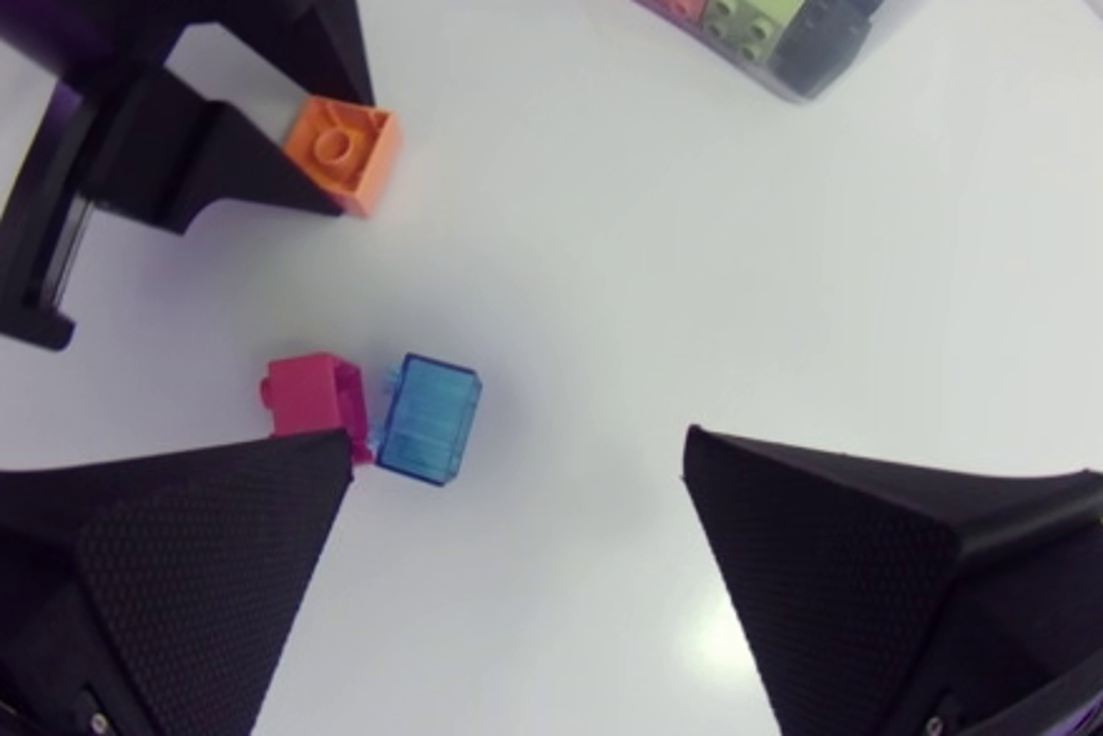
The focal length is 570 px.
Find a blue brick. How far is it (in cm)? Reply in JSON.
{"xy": [428, 423], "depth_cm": 14.3}
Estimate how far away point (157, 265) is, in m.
0.182
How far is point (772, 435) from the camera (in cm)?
17.3
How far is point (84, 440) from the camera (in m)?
0.165
